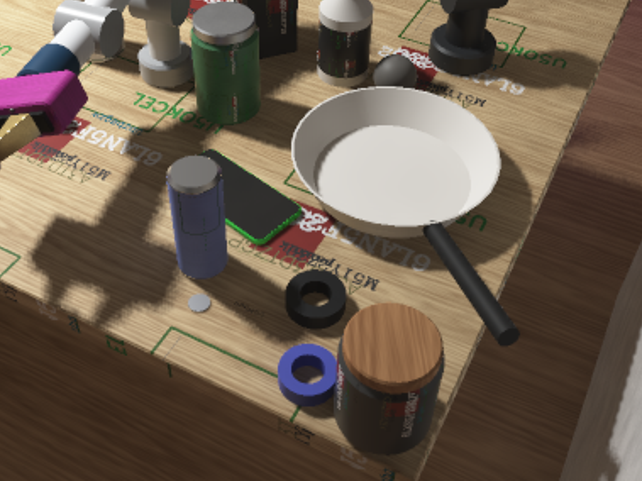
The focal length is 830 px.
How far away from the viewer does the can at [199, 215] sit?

79.9 centimetres

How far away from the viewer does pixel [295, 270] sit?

88.7 centimetres

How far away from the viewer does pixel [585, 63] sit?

115.6 centimetres

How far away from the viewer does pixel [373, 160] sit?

100.2 centimetres

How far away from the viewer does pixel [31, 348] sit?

162.7 centimetres

